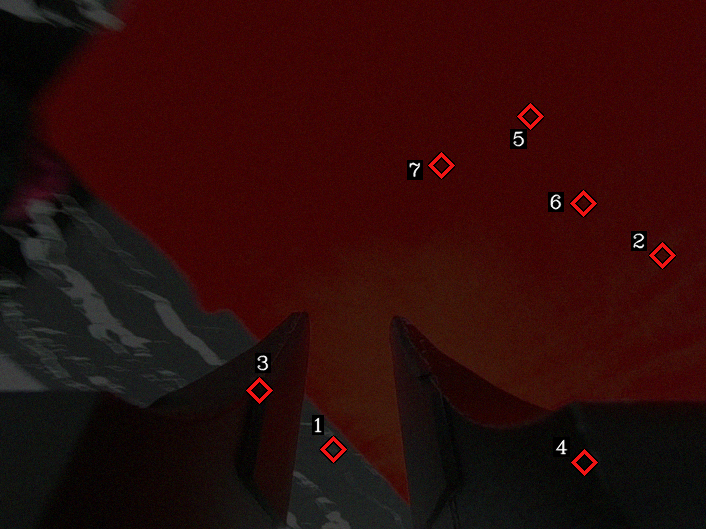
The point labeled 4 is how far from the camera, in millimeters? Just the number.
34
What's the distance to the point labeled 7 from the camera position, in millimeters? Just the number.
162
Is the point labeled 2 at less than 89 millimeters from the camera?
No.
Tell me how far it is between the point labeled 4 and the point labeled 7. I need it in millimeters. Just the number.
139
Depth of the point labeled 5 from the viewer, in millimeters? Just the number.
147
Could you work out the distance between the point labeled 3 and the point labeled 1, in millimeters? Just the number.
206
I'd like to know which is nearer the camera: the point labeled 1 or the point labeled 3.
point labeled 3
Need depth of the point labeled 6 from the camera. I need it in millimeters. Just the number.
158
